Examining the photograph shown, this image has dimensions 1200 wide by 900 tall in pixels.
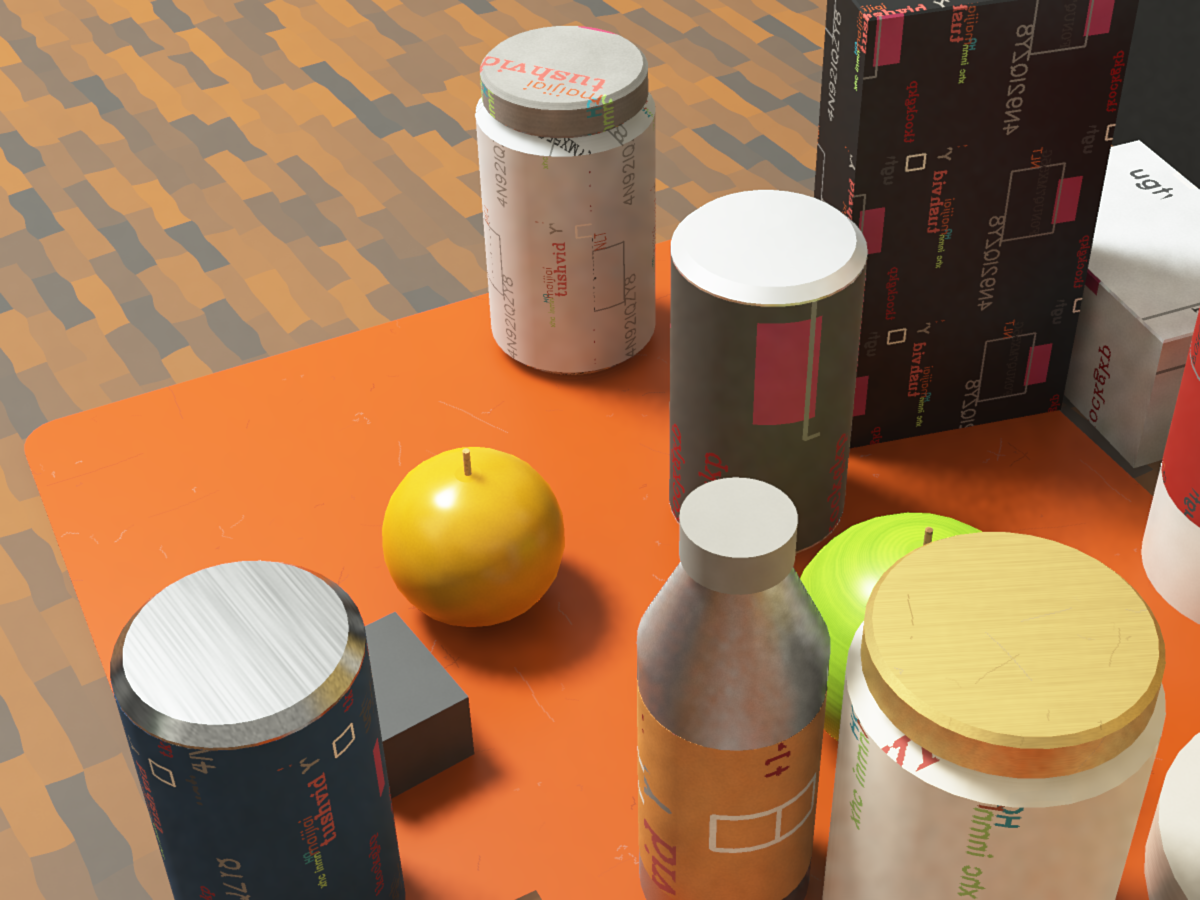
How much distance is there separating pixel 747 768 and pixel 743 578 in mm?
62

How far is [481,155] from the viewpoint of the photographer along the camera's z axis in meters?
0.69

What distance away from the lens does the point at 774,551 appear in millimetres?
443

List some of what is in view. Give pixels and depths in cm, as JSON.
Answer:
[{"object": "can", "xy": [259, 737], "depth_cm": 43.9}]

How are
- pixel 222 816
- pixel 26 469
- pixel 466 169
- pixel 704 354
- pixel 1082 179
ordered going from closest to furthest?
pixel 222 816 < pixel 704 354 < pixel 1082 179 < pixel 26 469 < pixel 466 169

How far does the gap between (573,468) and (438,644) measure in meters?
0.10

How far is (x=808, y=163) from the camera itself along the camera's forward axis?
2.836 ft

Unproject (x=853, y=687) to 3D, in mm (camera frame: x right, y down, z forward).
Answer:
(65, 61, 458)

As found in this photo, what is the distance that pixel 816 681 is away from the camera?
470mm

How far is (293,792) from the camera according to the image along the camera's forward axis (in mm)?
455

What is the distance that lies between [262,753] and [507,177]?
302mm

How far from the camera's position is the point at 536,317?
2.348 ft

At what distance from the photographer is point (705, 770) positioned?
1.571ft

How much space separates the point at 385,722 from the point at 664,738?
11.7 centimetres

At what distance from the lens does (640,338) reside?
2.418 feet

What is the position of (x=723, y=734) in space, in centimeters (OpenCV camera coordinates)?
(3.2, 7.5, 46.8)

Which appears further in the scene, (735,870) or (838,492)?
(838,492)

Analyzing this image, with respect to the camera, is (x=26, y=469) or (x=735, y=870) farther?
(x=26, y=469)
